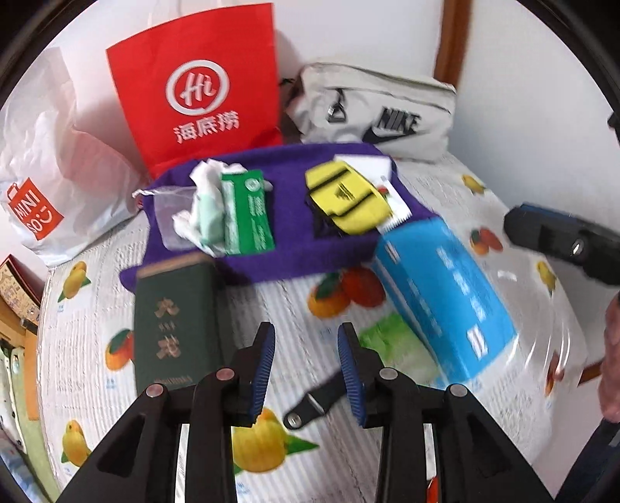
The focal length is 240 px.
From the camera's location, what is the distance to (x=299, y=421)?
0.171 metres

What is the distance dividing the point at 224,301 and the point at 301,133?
346 millimetres

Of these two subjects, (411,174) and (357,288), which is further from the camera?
(411,174)

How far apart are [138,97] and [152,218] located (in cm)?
17.7

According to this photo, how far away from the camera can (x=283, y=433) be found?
0.543ft

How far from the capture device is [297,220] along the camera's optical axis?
28.8 centimetres

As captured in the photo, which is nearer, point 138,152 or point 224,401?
point 224,401

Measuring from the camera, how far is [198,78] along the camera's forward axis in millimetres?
211

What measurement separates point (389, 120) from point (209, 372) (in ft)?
1.393

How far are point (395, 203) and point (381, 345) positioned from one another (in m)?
0.161

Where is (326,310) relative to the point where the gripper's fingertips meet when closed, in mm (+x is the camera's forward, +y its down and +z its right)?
(100, 6, 20)

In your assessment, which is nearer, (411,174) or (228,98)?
(228,98)

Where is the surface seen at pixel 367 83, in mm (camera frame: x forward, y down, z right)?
(295, -306, 101)

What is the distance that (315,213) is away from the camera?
27.8 cm

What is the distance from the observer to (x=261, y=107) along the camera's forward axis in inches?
11.08

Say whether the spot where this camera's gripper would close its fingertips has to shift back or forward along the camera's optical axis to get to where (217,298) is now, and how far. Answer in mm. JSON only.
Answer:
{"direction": "forward", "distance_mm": 54}

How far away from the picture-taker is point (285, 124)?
1.329ft

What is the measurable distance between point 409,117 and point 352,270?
1.005 ft

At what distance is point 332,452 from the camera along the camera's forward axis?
6.13 inches

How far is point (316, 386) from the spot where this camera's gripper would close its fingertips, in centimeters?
9.1

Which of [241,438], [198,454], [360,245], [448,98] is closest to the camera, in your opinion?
[198,454]

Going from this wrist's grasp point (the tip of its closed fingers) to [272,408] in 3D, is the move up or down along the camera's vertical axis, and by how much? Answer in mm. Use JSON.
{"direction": "down", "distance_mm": 85}

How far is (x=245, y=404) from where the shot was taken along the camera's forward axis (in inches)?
2.60

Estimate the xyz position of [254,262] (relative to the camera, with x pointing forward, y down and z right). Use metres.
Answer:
(0.219, -0.006, -0.049)

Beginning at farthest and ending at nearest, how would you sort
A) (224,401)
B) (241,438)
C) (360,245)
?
(360,245) > (241,438) > (224,401)

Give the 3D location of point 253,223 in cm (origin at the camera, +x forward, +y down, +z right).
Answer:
(26.7, -5.3, -6.1)

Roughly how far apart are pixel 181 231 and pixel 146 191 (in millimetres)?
96
